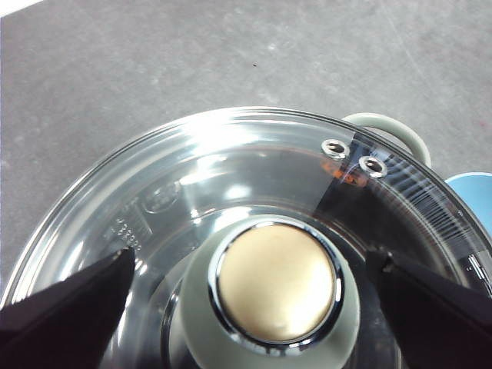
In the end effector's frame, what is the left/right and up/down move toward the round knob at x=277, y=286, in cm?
0.8 centimetres right / 0.0 centimetres down
